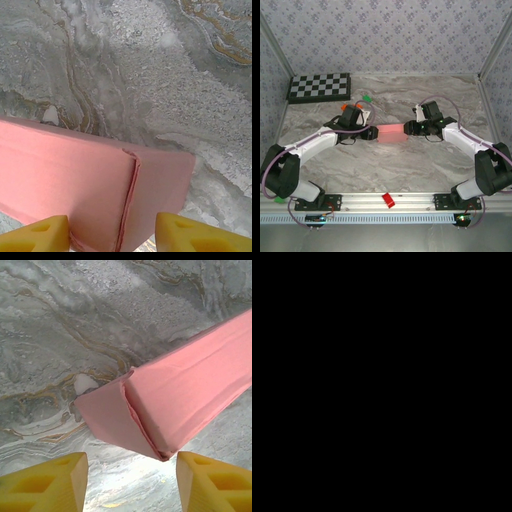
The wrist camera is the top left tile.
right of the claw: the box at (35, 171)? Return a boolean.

False

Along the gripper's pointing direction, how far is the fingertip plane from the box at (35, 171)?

It's 1.8 cm.

